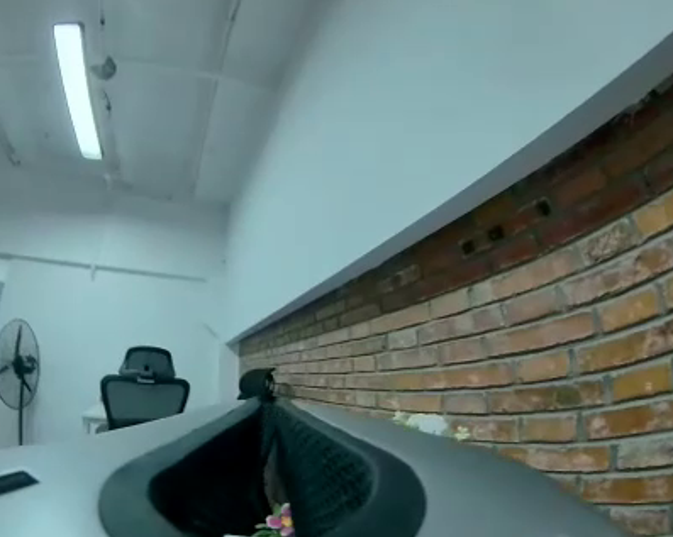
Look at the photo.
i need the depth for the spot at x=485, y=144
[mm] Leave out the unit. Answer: 456
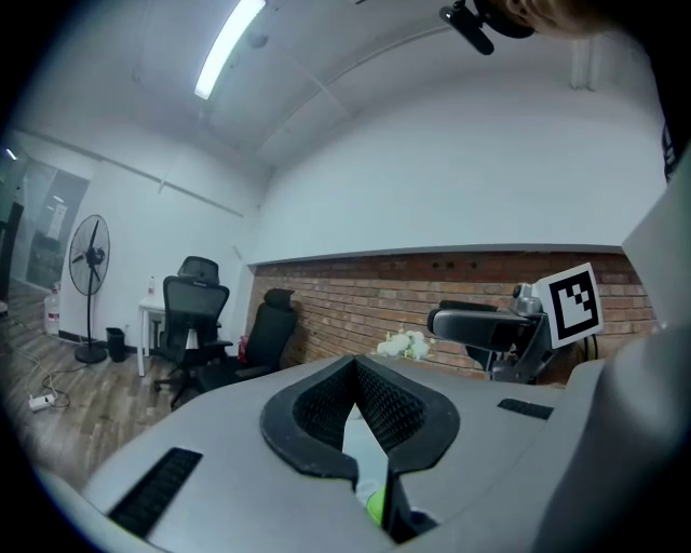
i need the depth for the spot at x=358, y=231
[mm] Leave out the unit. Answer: 992
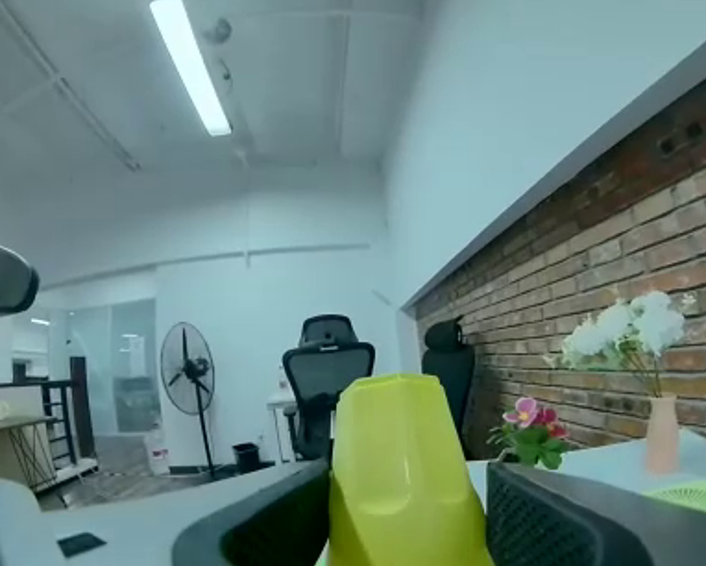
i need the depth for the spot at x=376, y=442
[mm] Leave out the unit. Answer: 87
